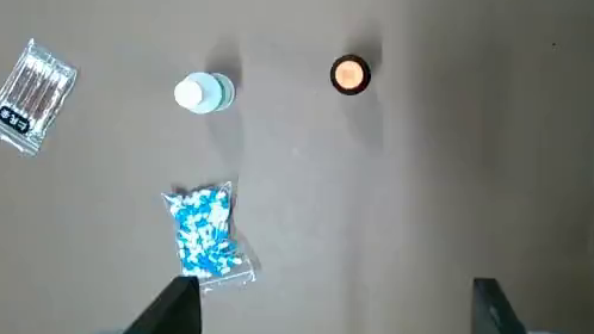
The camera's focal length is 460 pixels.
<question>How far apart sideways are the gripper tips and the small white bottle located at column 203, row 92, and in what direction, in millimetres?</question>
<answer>left 168 millimeters</answer>
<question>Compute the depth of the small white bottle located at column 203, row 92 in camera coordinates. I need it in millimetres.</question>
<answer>492 millimeters</answer>
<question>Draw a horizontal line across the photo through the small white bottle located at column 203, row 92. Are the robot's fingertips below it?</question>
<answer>yes</answer>
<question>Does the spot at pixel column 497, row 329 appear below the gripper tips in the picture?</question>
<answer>yes</answer>
